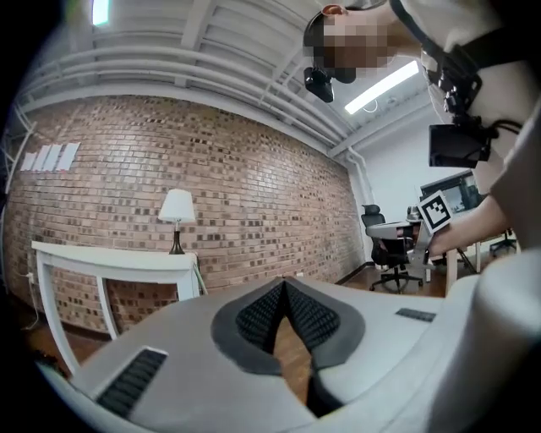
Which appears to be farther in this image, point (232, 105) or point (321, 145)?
point (321, 145)

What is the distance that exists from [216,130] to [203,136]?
178mm

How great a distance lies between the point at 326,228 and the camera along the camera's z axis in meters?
1.753

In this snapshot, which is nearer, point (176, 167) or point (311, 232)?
point (176, 167)

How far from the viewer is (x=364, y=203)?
2404mm

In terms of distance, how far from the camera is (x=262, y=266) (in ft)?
3.670

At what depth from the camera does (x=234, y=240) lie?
1.041 meters

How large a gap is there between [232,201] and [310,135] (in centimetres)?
204.3

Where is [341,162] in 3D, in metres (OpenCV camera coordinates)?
(1.575, -1.221, 2.637)

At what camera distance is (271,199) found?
1.343 m

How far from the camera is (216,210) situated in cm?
101.5

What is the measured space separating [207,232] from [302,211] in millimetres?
1086

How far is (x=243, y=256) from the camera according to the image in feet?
3.449

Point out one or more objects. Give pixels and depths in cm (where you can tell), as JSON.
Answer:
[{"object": "white table", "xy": [111, 258]}, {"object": "brick wall", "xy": [170, 161], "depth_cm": 85.5}]

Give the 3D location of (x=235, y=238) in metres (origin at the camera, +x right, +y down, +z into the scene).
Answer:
(-0.331, 0.203, 1.048)

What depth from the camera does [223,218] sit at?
1032mm

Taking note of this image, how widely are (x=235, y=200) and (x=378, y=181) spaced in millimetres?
2647

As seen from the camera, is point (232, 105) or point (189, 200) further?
point (232, 105)
